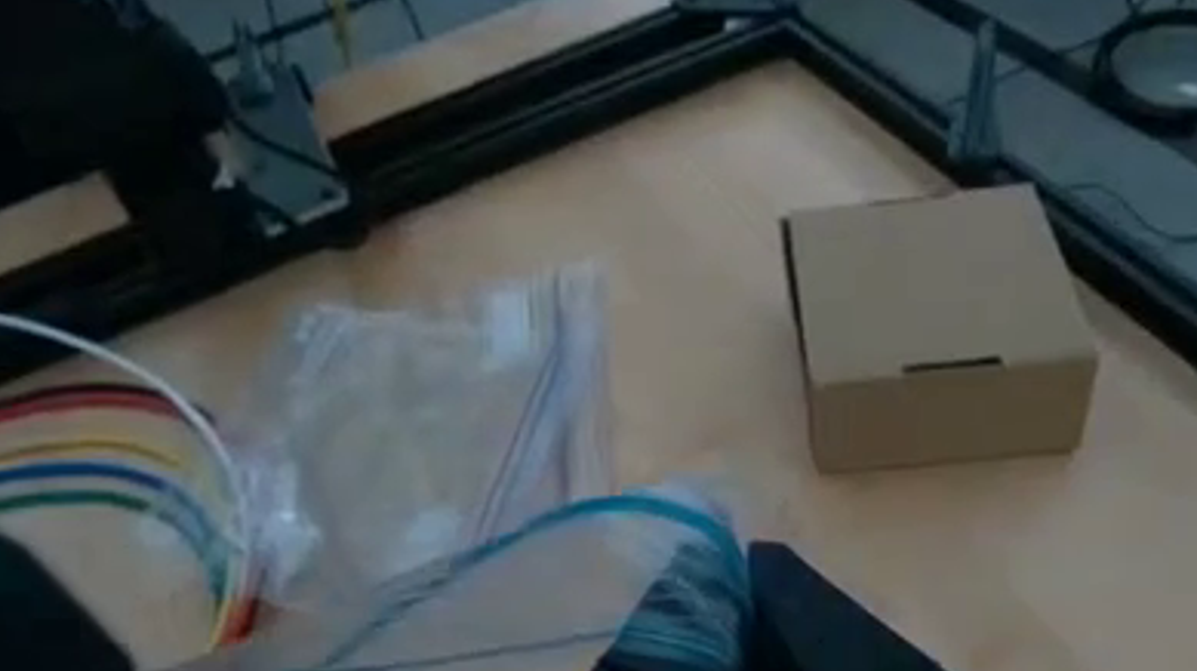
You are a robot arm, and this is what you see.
> With the gripper opened to 0.07 m, will the plastic bag at pixel (426, 420) fit between the fingers?
no
